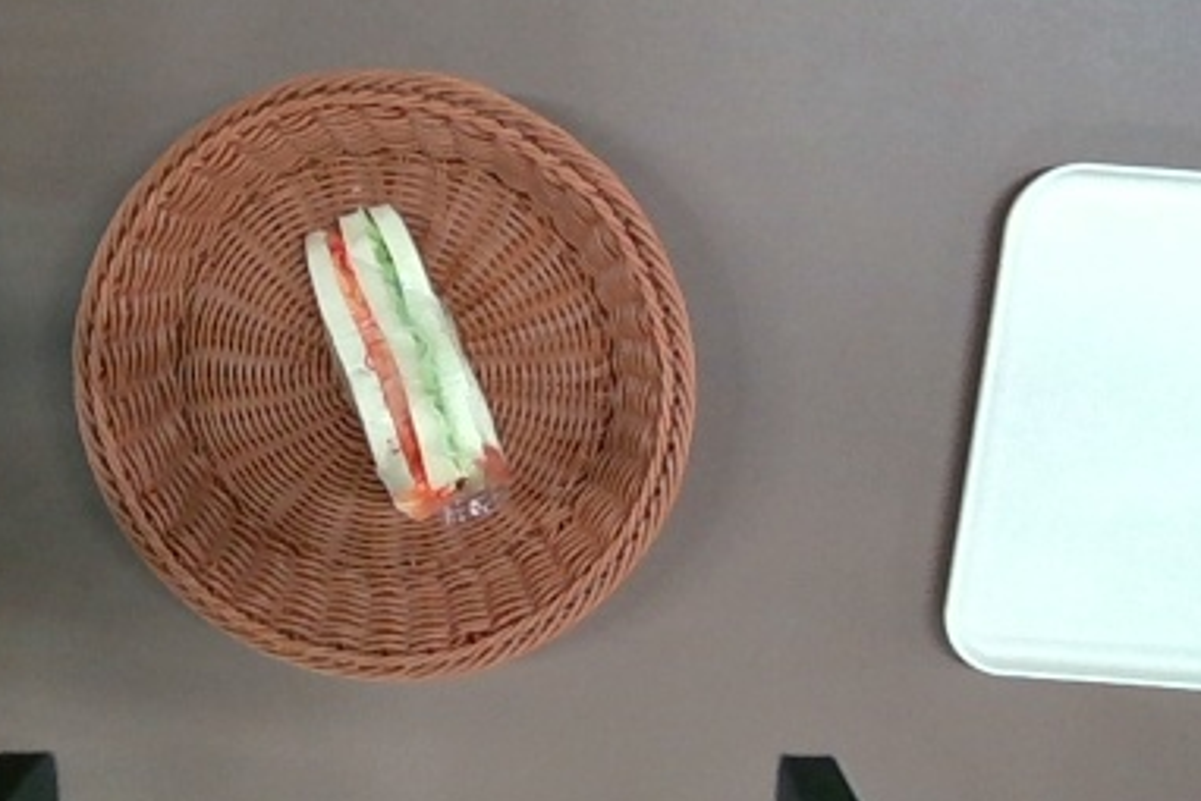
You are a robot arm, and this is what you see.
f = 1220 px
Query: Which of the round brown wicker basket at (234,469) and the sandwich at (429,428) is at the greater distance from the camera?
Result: Between the sandwich at (429,428) and the round brown wicker basket at (234,469), the one that lies farther from the camera is the round brown wicker basket.
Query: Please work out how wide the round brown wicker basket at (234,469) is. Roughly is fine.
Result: The true width of the round brown wicker basket at (234,469) is 0.29 meters.
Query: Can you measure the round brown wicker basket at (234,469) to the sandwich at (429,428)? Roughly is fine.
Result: The distance of the round brown wicker basket at (234,469) from the sandwich at (429,428) is about 0.16 meters.
